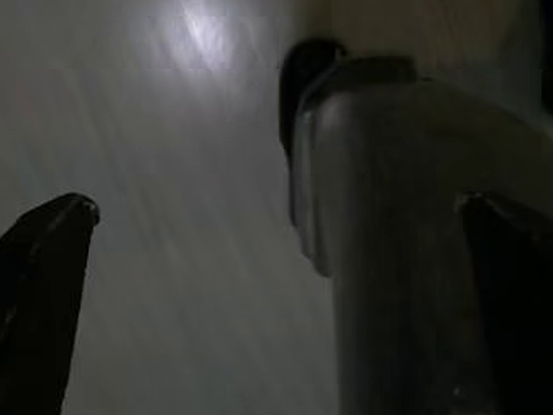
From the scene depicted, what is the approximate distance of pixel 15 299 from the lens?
0.08 metres

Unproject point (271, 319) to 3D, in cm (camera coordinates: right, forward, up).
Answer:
(-0.6, 70.1, -11.3)

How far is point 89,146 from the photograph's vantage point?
625 millimetres

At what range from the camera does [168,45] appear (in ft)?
1.94

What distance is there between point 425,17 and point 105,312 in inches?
16.74

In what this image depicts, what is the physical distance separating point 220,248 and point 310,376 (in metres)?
0.17

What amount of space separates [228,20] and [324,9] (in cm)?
8.5

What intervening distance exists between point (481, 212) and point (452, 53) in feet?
1.73

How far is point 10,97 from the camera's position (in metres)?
0.60

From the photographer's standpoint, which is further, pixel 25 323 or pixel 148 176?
pixel 148 176

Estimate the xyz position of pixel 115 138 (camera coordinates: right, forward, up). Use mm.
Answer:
(-153, 623, 65)

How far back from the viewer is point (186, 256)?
67.3cm

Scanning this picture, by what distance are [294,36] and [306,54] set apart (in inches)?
1.42

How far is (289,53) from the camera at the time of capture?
589mm

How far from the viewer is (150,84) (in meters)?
0.61

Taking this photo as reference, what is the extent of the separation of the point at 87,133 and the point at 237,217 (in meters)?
0.17

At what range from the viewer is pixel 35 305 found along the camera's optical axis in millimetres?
85

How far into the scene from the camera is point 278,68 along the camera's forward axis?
0.60 metres

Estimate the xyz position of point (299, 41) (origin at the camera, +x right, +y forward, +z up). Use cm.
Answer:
(2.0, 59.4, 14.9)

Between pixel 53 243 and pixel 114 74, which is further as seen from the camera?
pixel 114 74

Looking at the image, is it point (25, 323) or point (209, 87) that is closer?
point (25, 323)
